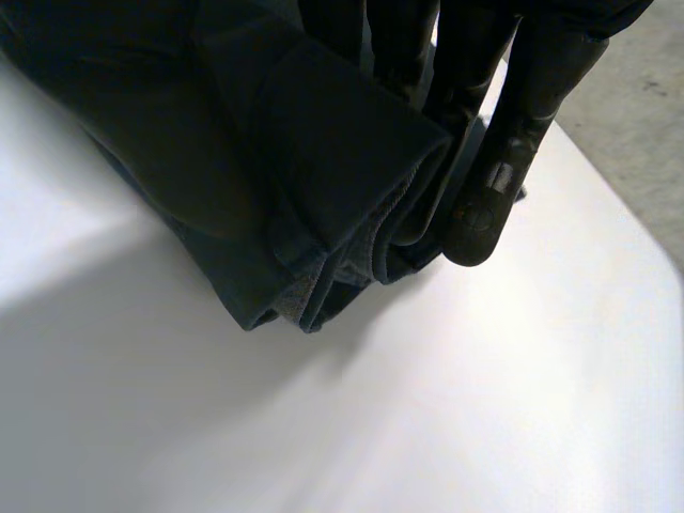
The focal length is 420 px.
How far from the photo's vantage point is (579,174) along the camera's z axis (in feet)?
1.847

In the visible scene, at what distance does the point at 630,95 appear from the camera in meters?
0.539

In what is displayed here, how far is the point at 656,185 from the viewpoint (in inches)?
22.15

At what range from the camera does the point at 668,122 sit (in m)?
0.528

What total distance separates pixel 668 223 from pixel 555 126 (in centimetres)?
20.3

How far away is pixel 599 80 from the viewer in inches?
21.69

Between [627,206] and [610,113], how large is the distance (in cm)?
13.3

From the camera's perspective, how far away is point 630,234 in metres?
0.556

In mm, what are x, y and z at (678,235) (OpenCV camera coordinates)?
(466, -24, 571)

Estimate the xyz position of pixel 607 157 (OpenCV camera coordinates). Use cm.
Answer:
(37.5, -13.3, 58.1)

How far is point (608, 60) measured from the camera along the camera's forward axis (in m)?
0.537

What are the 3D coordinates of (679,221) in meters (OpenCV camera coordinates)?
(0.462, -0.042, 0.564)

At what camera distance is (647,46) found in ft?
1.673

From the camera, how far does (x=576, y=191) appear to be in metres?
0.538
